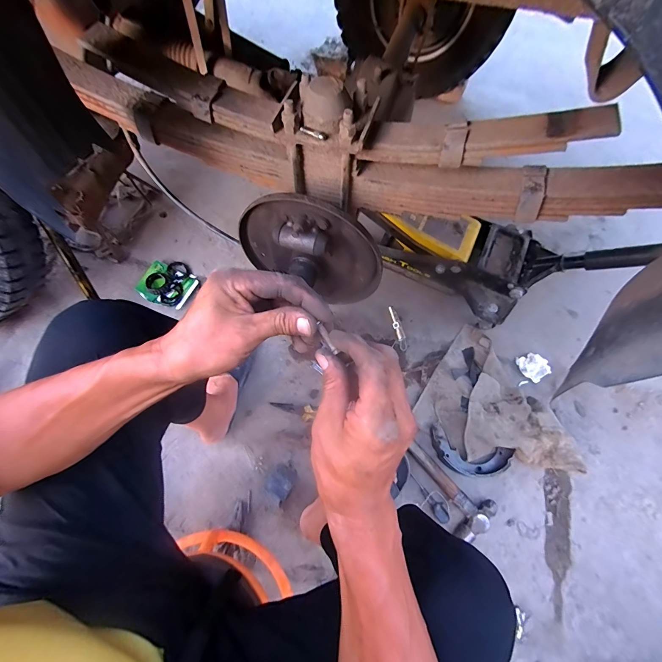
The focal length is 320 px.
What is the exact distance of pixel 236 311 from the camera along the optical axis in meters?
0.25

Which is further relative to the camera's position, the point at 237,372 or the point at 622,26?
the point at 237,372

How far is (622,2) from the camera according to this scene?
12.5 centimetres

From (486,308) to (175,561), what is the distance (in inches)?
32.79

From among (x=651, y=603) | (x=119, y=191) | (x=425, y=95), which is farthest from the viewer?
(x=425, y=95)

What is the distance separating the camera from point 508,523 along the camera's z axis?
74.8cm

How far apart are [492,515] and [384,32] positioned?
1.48 metres

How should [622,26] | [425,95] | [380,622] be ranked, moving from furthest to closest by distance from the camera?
[425,95] > [380,622] > [622,26]

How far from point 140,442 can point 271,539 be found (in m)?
0.47

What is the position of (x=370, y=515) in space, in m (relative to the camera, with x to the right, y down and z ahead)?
(0.030, 0.138, 0.237)

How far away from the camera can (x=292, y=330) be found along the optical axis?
0.26 meters

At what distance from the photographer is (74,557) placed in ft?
1.18

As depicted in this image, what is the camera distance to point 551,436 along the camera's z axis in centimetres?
75.4

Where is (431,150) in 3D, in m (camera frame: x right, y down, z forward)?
(0.121, -0.217, 0.381)

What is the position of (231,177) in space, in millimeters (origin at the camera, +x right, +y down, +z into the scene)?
(-325, -503, 1038)

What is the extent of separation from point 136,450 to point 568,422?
3.240 feet

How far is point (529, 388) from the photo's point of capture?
34.35 inches

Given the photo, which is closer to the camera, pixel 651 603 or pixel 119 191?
pixel 651 603

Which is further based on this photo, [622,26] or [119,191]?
[119,191]

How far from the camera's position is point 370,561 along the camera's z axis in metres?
0.23

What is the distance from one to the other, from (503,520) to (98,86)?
3.727 feet

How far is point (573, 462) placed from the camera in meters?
0.73

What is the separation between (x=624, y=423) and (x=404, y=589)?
3.104 ft
